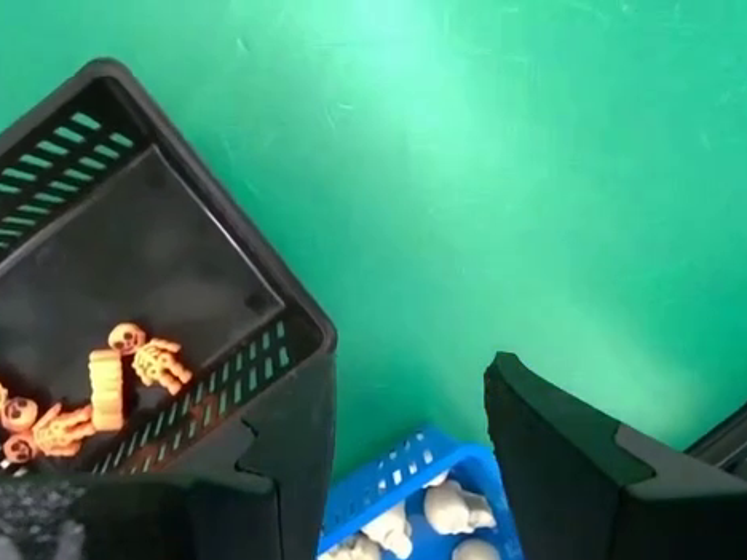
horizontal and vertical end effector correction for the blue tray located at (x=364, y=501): Left: 11 mm, down: 83 mm.
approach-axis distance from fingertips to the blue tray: 53 mm.
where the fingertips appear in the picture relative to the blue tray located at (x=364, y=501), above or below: Above.
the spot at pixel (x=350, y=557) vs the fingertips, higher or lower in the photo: Lower.
